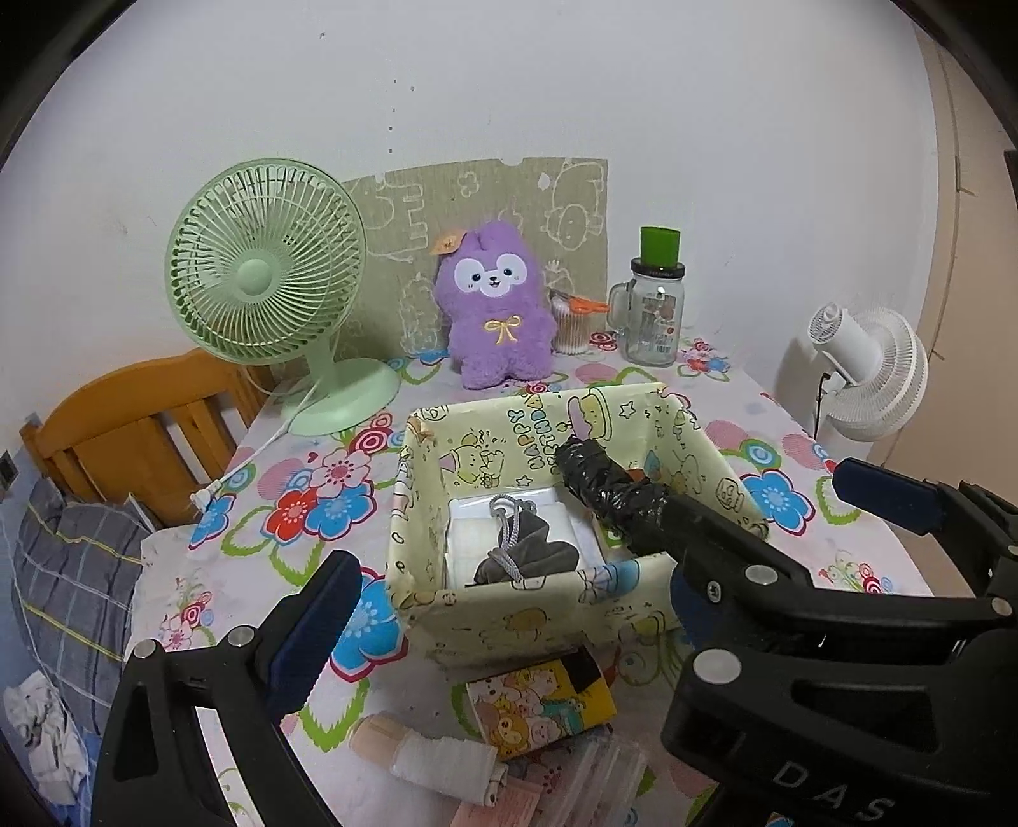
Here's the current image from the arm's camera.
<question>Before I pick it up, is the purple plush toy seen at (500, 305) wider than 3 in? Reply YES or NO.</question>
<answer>YES</answer>
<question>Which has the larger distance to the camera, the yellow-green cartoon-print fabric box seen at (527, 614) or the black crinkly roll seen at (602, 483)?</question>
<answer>Checking the yellow-green cartoon-print fabric box seen at (527, 614) against the black crinkly roll seen at (602, 483), the farther from the camera turns out to be the black crinkly roll.</answer>
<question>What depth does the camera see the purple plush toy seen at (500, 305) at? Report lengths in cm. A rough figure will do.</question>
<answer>In camera coordinates, the purple plush toy seen at (500, 305) has a depth of 45 cm.</answer>
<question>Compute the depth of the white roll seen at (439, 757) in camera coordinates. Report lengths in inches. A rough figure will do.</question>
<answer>The distance between the lens and the white roll seen at (439, 757) is 6 in.</answer>
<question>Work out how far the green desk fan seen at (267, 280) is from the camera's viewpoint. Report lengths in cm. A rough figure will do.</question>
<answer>The range from the camera to the green desk fan seen at (267, 280) is 28 cm.</answer>
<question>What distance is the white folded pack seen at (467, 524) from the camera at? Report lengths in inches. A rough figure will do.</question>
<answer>The range from the camera to the white folded pack seen at (467, 524) is 12 in.</answer>
